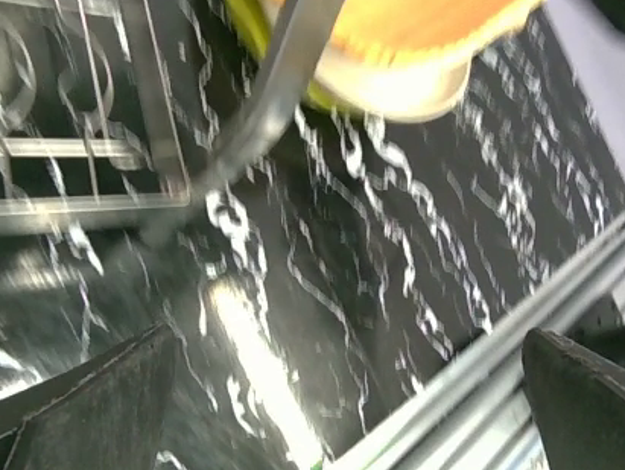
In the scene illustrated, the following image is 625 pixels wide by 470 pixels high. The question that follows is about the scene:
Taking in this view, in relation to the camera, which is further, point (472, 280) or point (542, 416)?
point (472, 280)

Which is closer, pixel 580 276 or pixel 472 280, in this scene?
pixel 472 280

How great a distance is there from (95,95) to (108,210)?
0.072m

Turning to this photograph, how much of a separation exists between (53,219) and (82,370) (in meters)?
0.242

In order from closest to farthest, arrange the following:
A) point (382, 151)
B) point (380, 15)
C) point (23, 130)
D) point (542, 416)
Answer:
point (542, 416) → point (23, 130) → point (380, 15) → point (382, 151)

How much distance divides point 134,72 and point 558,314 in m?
0.445

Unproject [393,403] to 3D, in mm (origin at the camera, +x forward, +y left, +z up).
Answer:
(423, -59, -123)

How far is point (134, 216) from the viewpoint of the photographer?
1.165 ft

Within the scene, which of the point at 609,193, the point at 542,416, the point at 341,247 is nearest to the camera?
the point at 542,416

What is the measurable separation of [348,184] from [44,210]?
218 mm

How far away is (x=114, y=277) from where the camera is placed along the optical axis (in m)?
0.338

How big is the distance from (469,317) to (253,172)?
224mm

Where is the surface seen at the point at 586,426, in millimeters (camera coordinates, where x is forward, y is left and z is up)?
(103, -50, -35)

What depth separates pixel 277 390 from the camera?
37.4cm

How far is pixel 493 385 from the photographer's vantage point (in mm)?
490

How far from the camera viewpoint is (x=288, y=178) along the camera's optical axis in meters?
0.428

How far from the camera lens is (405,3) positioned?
0.370 metres

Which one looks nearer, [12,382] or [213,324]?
[12,382]

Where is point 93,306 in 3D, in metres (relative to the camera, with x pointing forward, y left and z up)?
(0.327, 0.117, -0.039)

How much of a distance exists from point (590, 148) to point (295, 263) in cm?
48.4

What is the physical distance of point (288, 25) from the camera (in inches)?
8.60

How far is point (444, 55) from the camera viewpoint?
34.2 centimetres

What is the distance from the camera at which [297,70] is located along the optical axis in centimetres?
23.4
